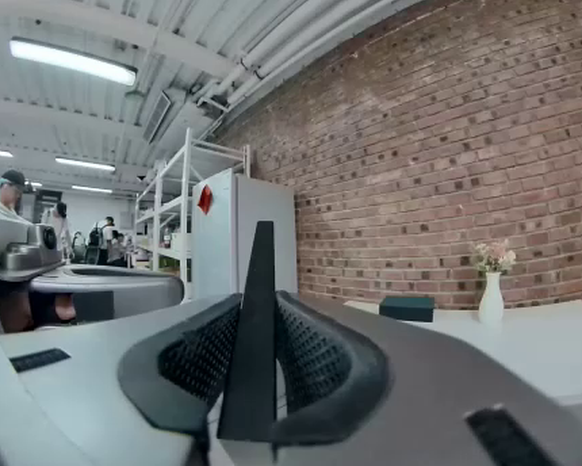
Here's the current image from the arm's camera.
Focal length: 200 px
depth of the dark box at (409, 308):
3 feet
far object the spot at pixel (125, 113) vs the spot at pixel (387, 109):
the spot at pixel (125, 113)
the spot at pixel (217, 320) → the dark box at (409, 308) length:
3 feet
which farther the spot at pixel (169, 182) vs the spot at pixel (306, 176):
the spot at pixel (169, 182)
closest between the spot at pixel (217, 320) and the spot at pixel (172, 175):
the spot at pixel (217, 320)
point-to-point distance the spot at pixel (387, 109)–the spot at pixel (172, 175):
7 feet
